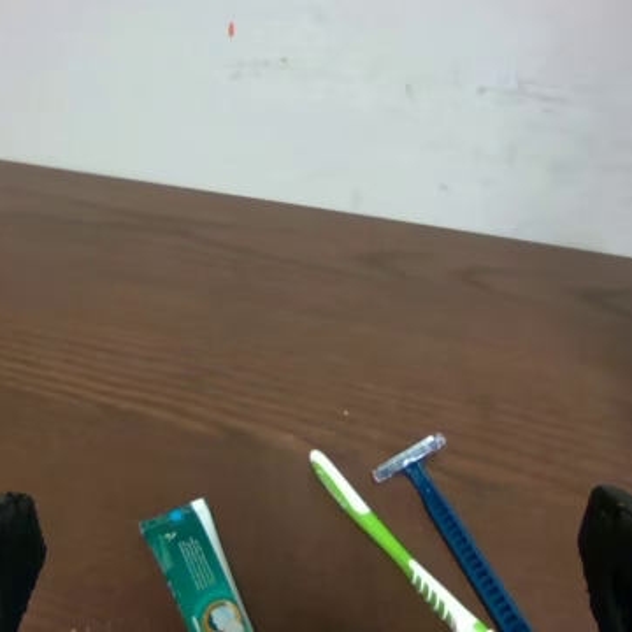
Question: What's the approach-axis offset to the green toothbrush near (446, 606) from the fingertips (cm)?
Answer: Approximately 9.4 cm

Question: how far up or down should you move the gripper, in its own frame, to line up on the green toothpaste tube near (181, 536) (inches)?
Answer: Down by 5.3 in

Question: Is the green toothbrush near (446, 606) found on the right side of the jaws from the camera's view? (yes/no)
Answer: Yes

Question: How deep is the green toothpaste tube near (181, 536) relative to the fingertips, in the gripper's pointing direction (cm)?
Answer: Approximately 12.1 cm

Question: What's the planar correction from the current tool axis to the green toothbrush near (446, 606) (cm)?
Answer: Right by 6.5 cm, down by 14.8 cm

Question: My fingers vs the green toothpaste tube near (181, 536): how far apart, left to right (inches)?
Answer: Left by 2.1 in

